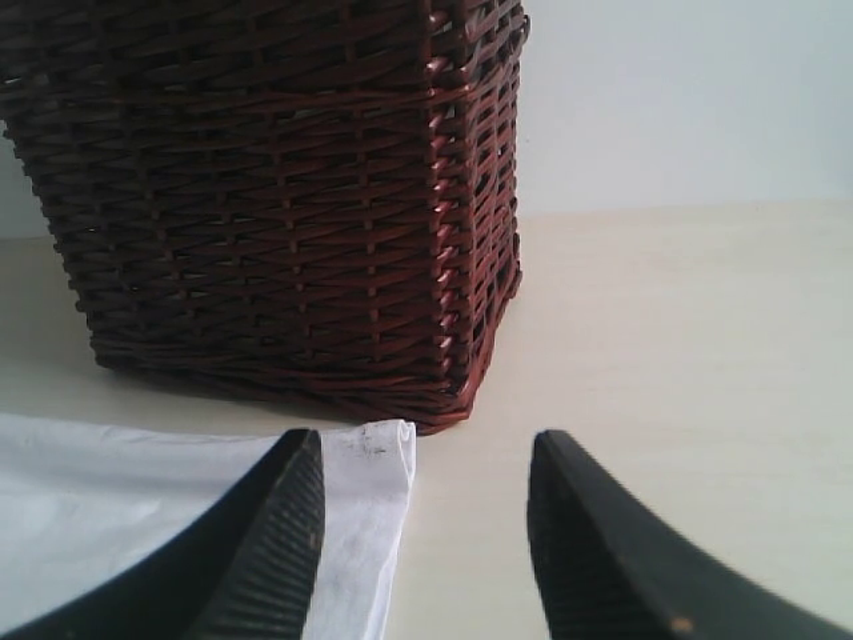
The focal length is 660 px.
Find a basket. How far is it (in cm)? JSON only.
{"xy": [273, 180], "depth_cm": 35.2}
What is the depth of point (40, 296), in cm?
59.0
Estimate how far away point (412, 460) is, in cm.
38.8
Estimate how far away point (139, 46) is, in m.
0.335
